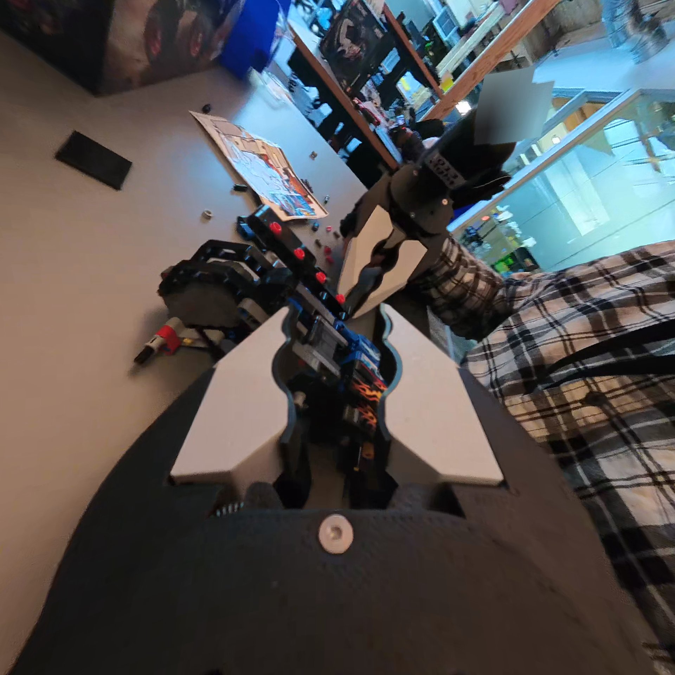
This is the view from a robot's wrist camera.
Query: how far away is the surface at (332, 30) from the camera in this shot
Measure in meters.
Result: 1.409
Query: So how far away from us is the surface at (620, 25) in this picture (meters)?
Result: 2.983
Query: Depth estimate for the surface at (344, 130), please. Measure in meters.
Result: 2.103
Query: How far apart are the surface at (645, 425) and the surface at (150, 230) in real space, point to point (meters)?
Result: 0.364
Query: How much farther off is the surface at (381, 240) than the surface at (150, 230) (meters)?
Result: 0.070
